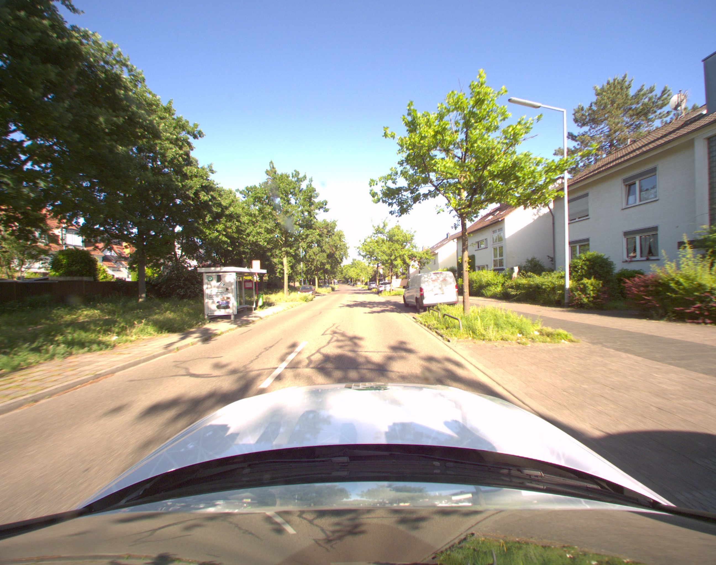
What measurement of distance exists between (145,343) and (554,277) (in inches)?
644

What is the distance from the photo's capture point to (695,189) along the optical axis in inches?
425

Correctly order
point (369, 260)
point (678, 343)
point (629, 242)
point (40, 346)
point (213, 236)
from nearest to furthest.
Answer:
1. point (678, 343)
2. point (40, 346)
3. point (629, 242)
4. point (213, 236)
5. point (369, 260)

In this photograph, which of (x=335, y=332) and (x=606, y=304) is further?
(x=606, y=304)

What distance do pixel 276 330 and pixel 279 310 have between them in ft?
25.0

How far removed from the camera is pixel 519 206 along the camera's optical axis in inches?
337

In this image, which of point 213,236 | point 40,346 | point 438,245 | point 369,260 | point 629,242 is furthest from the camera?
point 438,245

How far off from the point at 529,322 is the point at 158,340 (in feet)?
36.0

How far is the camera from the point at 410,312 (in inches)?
525

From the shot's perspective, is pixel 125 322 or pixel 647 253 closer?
pixel 125 322

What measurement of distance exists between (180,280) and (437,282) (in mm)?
23858

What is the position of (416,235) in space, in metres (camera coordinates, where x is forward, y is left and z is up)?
(29.21, -5.79, 4.87)

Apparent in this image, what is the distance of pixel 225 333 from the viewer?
9533mm

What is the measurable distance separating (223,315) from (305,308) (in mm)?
5237

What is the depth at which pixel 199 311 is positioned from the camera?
42.5 ft

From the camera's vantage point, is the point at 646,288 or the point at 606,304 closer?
the point at 646,288

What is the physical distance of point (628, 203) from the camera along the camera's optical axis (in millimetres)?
14077

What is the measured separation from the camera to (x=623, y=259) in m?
14.3

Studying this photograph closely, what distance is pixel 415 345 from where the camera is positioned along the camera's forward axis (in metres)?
6.47

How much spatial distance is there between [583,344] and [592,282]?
680 centimetres

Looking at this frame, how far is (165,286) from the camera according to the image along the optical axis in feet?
79.9

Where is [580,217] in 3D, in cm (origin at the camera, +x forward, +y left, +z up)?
(1894, -1539, 446)

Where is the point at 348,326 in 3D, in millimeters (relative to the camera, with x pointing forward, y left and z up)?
(9473, 509, -1581)
